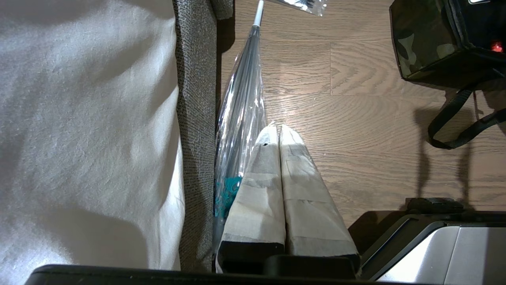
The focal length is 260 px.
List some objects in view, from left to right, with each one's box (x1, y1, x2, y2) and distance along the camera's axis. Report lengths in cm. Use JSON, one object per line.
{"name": "white cloth", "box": [0, 0, 184, 285], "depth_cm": 15.2}
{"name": "gray fabric sofa", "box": [174, 0, 233, 272], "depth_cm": 34.2}
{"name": "clear plastic umbrella", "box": [213, 0, 266, 253], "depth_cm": 57.1}
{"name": "camouflage bag", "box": [390, 0, 506, 149], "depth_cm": 46.2}

